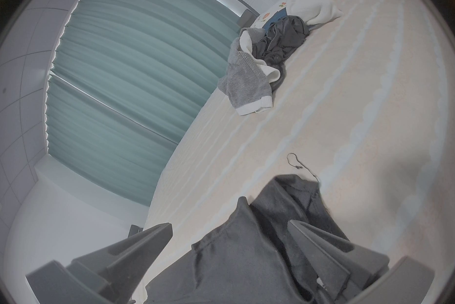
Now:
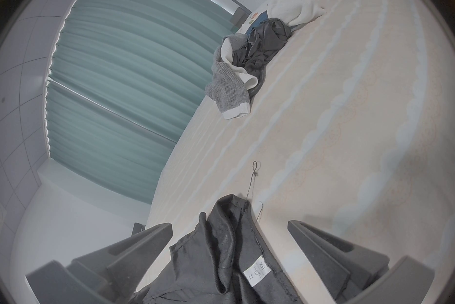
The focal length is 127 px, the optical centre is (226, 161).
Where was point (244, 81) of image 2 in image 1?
[266, 74]
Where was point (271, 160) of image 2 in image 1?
[314, 155]
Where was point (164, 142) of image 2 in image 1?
[165, 143]
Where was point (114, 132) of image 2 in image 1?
[114, 131]
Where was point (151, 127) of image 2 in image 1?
[152, 127]
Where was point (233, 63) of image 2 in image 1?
[252, 55]
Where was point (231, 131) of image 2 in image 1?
[250, 126]
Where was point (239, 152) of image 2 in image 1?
[265, 149]
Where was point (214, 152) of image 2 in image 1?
[230, 150]
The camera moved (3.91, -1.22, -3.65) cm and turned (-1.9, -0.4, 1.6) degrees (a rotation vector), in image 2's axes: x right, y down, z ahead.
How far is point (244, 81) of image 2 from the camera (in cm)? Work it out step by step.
Match in image 1: (266, 74)
Lens distortion: too large to triangulate
Estimated depth ≈ 25.5 cm
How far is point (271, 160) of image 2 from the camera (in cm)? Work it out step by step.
Match in image 1: (314, 155)
Lens distortion: too large to triangulate
Estimated depth ≈ 15.9 cm
